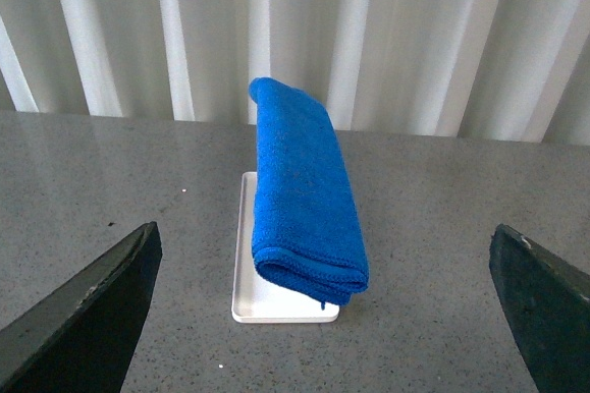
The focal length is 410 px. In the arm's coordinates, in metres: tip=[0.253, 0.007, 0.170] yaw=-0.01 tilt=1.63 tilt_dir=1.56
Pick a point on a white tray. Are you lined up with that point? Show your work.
White tray: pixel (246, 271)
Spot straight below the gripper: below the picture
Offset right in the picture: about -0.043 m
Offset up in the picture: about 0.262 m
Picture right, in the arm's axes = (cos(yaw), sin(yaw)) = (cos(-0.01), sin(-0.01)) = (1.000, -0.010)
Picture up, in the arm's axes = (-sin(yaw), cos(yaw)) = (0.010, 1.000)
Move = offset right * picture right + offset up * picture up = -0.043 * (1.000, -0.010) + 0.262 * (0.010, 1.000) = (-0.040, 0.262) m
Target = tip + move = (0.253, 0.007) + (-0.040, 0.262) = (0.213, 0.269) m
Length of the move = sqrt((-0.040)^2 + 0.262^2) = 0.265 m
Lined up (within 0.02 m)? 0.265 >= 0.02, so no
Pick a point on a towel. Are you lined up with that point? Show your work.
Towel: pixel (305, 189)
Spot straight below the gripper: below the picture
Offset right in the picture: about 0.014 m
Offset up in the picture: about 0.231 m
Picture right, in the arm's axes = (cos(yaw), sin(yaw)) = (cos(-0.01), sin(-0.01)) = (1.000, -0.010)
Picture up, in the arm's axes = (-sin(yaw), cos(yaw)) = (0.010, 1.000)
Move = offset right * picture right + offset up * picture up = 0.014 * (1.000, -0.010) + 0.231 * (0.010, 1.000) = (0.016, 0.231) m
Target = tip + move = (0.253, 0.007) + (0.016, 0.231) = (0.269, 0.238) m
Length of the move = sqrt(0.016^2 + 0.231^2) = 0.232 m
Lined up (within 0.02 m)? 0.232 >= 0.02, so no
